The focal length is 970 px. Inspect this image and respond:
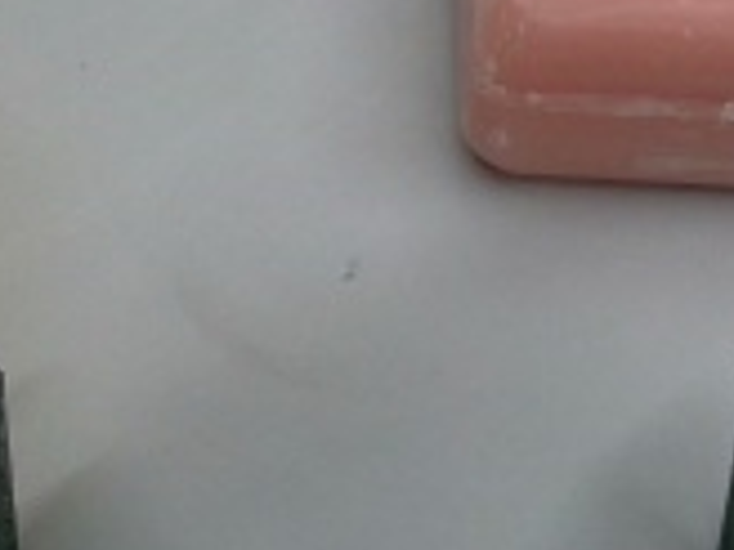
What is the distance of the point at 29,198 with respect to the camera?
122 mm

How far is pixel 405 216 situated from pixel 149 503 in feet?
0.16

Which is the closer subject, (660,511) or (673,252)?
(660,511)

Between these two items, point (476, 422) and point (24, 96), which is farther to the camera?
point (24, 96)

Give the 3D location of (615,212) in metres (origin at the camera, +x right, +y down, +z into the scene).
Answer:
(0.031, -0.008, 0.129)

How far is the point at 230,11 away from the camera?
0.14 meters

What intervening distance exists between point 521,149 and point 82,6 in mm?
68

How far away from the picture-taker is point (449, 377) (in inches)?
4.42

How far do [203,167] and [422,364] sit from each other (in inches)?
1.55

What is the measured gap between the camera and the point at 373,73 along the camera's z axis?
0.457 feet

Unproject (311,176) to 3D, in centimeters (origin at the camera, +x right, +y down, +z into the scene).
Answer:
(-0.8, -1.2, 12.8)

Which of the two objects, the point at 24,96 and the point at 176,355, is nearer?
the point at 176,355

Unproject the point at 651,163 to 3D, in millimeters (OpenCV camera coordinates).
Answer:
(34, -13, 123)

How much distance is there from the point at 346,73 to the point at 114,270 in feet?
0.15

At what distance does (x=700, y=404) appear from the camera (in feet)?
0.37

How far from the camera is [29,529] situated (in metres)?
0.10

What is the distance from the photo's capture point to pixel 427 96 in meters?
0.14

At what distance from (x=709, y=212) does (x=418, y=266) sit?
0.04 m

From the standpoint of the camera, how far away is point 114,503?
100 millimetres

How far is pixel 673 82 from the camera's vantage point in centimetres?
11.4

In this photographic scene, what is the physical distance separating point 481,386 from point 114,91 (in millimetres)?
64
